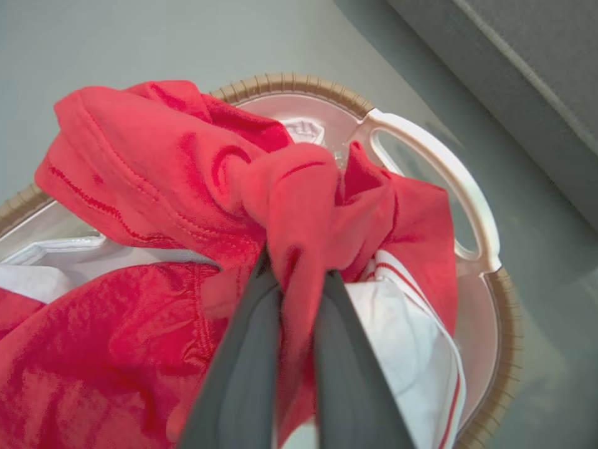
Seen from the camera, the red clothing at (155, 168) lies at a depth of 12 cm.
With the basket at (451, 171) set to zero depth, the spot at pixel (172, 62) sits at 17 cm.
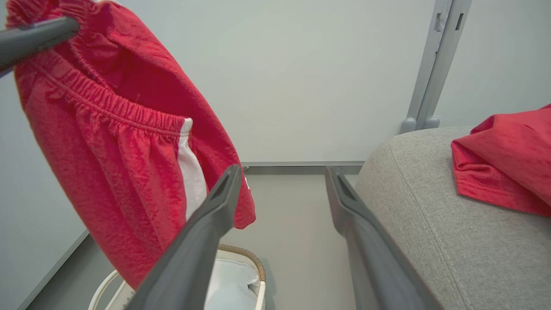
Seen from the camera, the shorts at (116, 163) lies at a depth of 16 cm.
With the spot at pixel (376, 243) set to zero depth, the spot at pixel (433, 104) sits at 52 cm.
